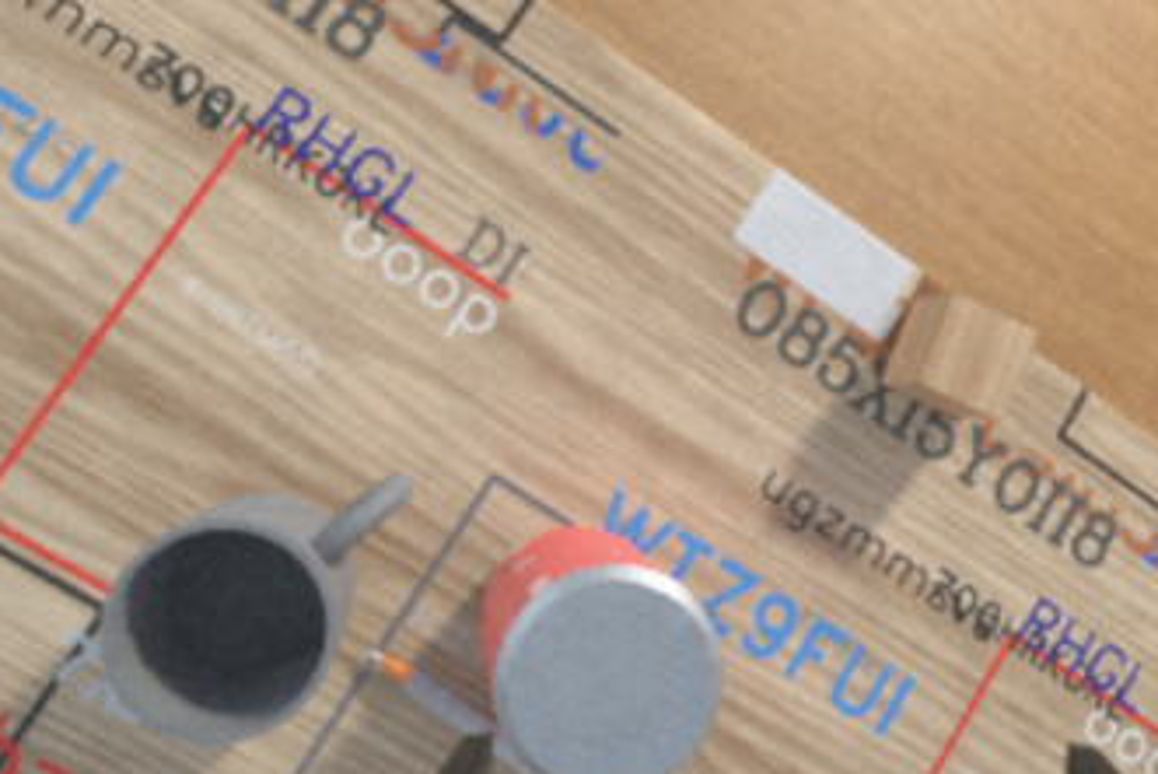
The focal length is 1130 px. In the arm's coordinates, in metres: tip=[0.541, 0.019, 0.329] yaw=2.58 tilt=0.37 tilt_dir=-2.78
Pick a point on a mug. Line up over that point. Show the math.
Mug: pixel (236, 614)
Where the gripper would land: (537, 495)
Error right in the picture ~ -0.115 m
Error up in the picture ~ -0.044 m
Picture right, in the arm's axes = (cos(yaw), sin(yaw)) = (cos(2.58), sin(2.58)) = (-0.846, 0.533)
Picture up, in the arm's axes = (-sin(yaw), cos(yaw)) = (-0.533, -0.846)
Move = error right * picture right + error up * picture up = -0.115 * (-0.846, 0.533) + (-0.044) * (-0.533, -0.846) = (0.121, -0.024) m
New position = tip + move = (0.541, 0.019) + (0.121, -0.024) = (0.662, -0.005) m
Length of the move = sqrt(0.121**2 + (-0.024)**2) = 0.123 m
Lined up already (within 0.02 m)? 0.123 >= 0.02, so no
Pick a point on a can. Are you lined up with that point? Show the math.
Can: pixel (599, 663)
Where the gripper would land: (537, 495)
Error right in the picture ~ 0.010 m
Error up in the picture ~ -0.042 m
Picture right, in the arm's axes = (cos(yaw), sin(yaw)) = (cos(2.58), sin(2.58)) = (-0.846, 0.533)
Picture up, in the arm's axes = (-sin(yaw), cos(yaw)) = (-0.533, -0.846)
Move = error right * picture right + error up * picture up = 0.010 * (-0.846, 0.533) + (-0.042) * (-0.533, -0.846) = (0.014, 0.041) m
New position = tip + move = (0.541, 0.019) + (0.014, 0.041) = (0.555, 0.060) m
Length of the move = sqrt(0.014**2 + 0.041**2) = 0.043 m
Lined up (within 0.02 m)? 0.043 >= 0.02, so no
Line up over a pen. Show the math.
Pen: pixel (474, 719)
Where the gripper would land: (537, 495)
Error right in the picture ~ -0.025 m
Error up in the picture ~ -0.086 m
Picture right, in the arm's axes = (cos(yaw), sin(yaw)) = (cos(2.58), sin(2.58)) = (-0.846, 0.533)
Picture up, in the arm's axes = (-sin(yaw), cos(yaw)) = (-0.533, -0.846)
Move = error right * picture right + error up * picture up = -0.025 * (-0.846, 0.533) + (-0.086) * (-0.533, -0.846) = (0.067, 0.059) m
New position = tip + move = (0.541, 0.019) + (0.067, 0.059) = (0.608, 0.078) m
Length of the move = sqrt(0.067**2 + 0.059**2) = 0.089 m
Lined up already (within 0.02 m)? 0.089 >= 0.02, so no
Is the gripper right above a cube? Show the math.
Cube: pixel (960, 358)
Where the gripper would land: (537, 495)
Error right in the picture ~ 0.166 m
Error up in the picture ~ 0.058 m
Picture right, in the arm's axes = (cos(yaw), sin(yaw)) = (cos(2.58), sin(2.58)) = (-0.846, 0.533)
Picture up, in the arm's axes = (-sin(yaw), cos(yaw)) = (-0.533, -0.846)
Move = error right * picture right + error up * picture up = 0.166 * (-0.846, 0.533) + 0.058 * (-0.533, -0.846) = (-0.171, 0.039) m
New position = tip + move = (0.541, 0.019) + (-0.171, 0.039) = (0.370, 0.058) m
Length of the move = sqrt((-0.171)**2 + 0.039**2) = 0.175 m
Lined up (within 0.02 m)? 0.175 >= 0.02, so no
